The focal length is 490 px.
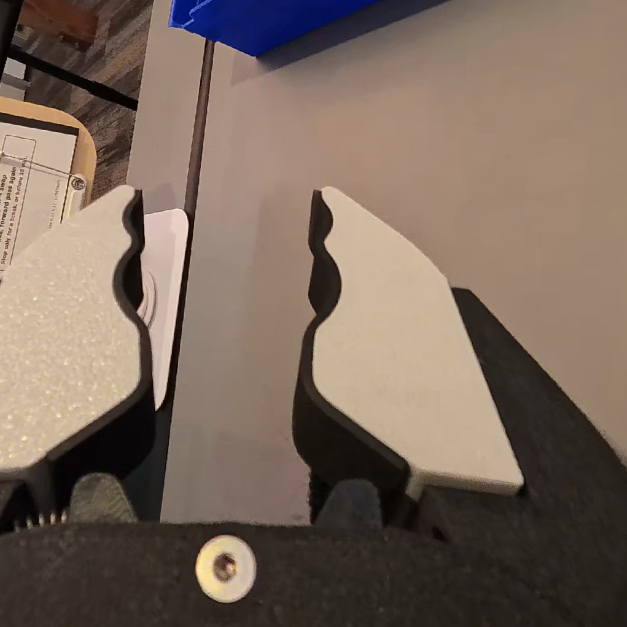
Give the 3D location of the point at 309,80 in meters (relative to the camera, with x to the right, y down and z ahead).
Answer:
(-0.006, -0.219, 0.433)

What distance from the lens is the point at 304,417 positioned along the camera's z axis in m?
0.080

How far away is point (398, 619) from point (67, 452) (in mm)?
41

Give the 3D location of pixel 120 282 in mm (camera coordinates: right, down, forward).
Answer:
(-37, -6, 88)

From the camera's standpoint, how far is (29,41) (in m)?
3.669

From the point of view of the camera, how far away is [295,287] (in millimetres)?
421

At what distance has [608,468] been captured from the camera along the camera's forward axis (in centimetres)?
7.5

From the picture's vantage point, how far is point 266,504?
419 millimetres

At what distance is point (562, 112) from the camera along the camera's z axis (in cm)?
30.0

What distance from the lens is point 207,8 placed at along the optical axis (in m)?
0.385

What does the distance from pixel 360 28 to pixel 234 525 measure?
1.435 ft

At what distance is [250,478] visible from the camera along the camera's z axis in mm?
434

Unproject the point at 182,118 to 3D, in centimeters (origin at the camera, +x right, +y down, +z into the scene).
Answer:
(-16.7, -24.5, 56.6)

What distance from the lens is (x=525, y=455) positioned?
7.5 centimetres
